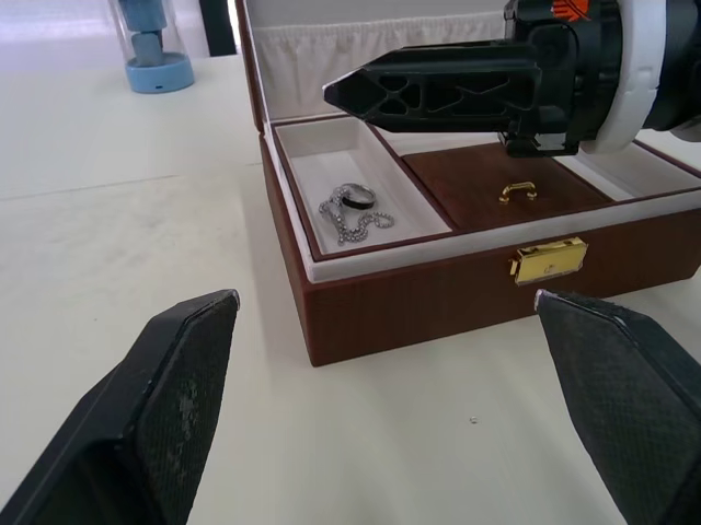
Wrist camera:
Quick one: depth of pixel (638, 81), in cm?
14.2cm.
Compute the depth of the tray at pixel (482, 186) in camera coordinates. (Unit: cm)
21.8cm.
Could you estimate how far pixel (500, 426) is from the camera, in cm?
17.9cm.
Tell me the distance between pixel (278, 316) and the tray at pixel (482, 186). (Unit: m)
0.127m.
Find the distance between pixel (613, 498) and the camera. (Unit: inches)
2.9in.
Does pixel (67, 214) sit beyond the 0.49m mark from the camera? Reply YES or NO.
NO.
